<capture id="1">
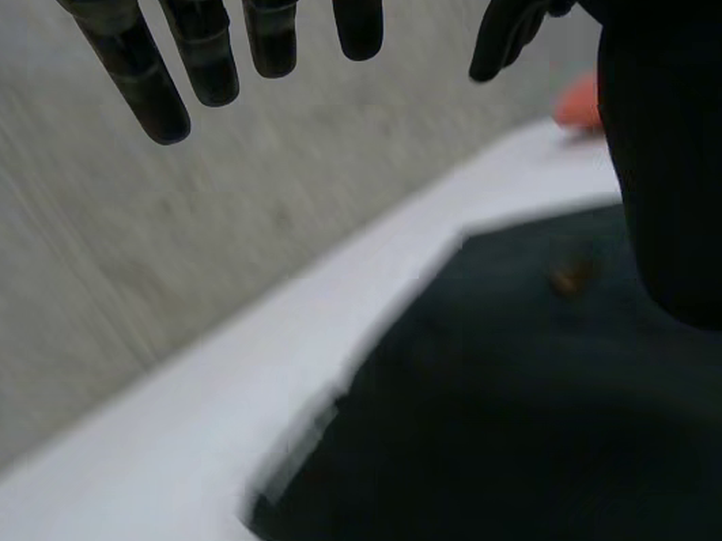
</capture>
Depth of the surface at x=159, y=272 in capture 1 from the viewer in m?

0.588

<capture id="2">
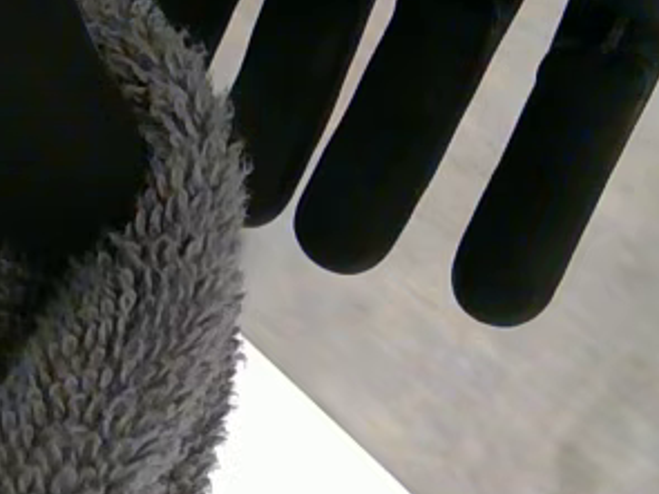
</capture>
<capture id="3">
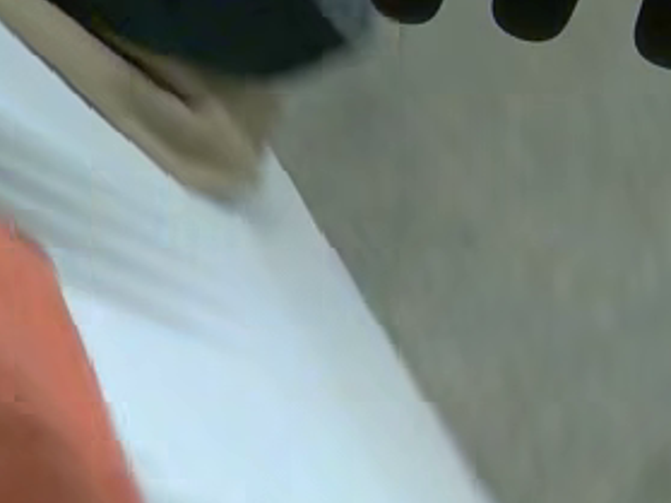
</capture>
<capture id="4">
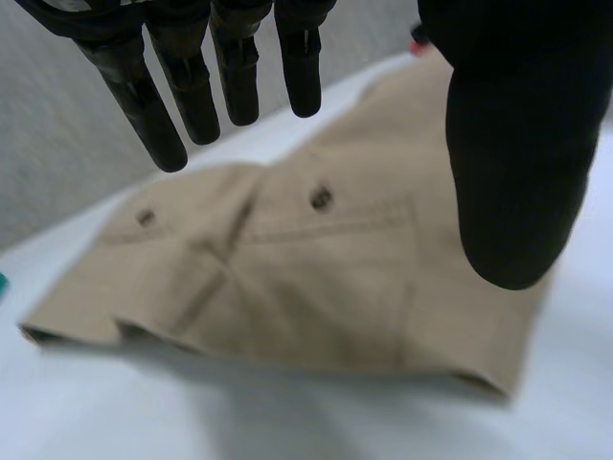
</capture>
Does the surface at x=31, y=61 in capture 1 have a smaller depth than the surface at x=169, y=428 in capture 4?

No

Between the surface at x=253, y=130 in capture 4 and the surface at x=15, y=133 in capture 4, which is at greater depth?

surface at x=253, y=130 in capture 4

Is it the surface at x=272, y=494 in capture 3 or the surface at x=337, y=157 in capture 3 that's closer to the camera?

surface at x=272, y=494 in capture 3

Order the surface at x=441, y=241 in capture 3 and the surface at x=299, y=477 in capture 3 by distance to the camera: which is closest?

surface at x=299, y=477 in capture 3

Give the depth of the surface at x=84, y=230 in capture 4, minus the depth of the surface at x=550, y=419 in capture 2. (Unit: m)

-0.157

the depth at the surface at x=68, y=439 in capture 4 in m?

0.229

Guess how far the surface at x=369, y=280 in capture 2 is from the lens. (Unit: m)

0.829

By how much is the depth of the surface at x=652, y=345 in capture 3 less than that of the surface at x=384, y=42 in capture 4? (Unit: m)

0.290

